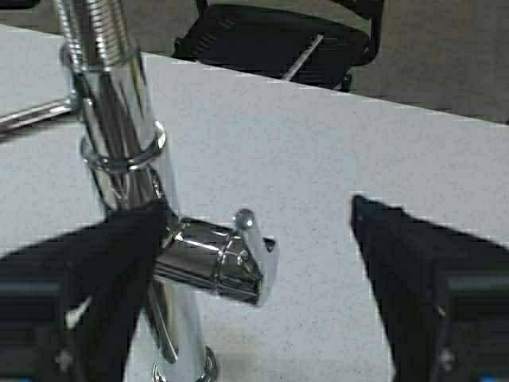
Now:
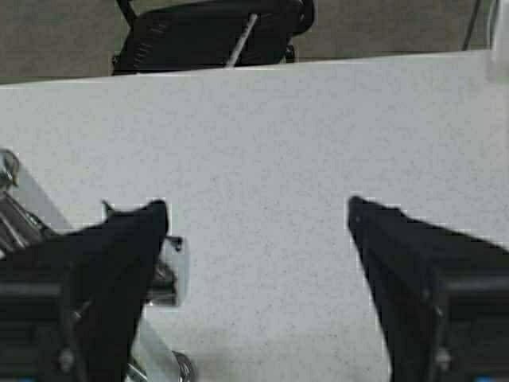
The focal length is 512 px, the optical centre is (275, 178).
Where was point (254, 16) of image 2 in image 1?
[320, 36]
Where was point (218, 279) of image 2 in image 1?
hidden
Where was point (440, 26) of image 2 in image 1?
[488, 94]
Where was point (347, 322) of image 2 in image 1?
[373, 362]
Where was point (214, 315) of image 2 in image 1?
[245, 319]
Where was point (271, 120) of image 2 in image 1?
[335, 147]
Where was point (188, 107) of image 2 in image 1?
[257, 111]
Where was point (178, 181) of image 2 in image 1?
[234, 180]
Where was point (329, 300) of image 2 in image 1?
[359, 335]
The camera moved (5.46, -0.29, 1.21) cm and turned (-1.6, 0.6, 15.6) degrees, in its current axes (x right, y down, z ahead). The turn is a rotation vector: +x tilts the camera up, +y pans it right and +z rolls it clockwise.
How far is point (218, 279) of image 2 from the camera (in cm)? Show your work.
In image 1: hidden, so can't triangulate
Estimated depth: about 46.5 cm
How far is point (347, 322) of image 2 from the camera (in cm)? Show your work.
In image 1: (373, 362)
Lens distortion: small
Without the rotation = (373, 362) rotated by (1.6, -0.6, -15.6) degrees = (410, 314)
Shift in x = 410 - 347 = 63 px
Pixels from centre = 410 - 275 = 135 px
Depth = (focal length * move right - pixels from centre * move ahead) / shift = (512 * 5.46 - 135 * 1.21) / 63 = (2795.52 - 163.35) / 63 = 2632.17 / 63 = 41.8 cm
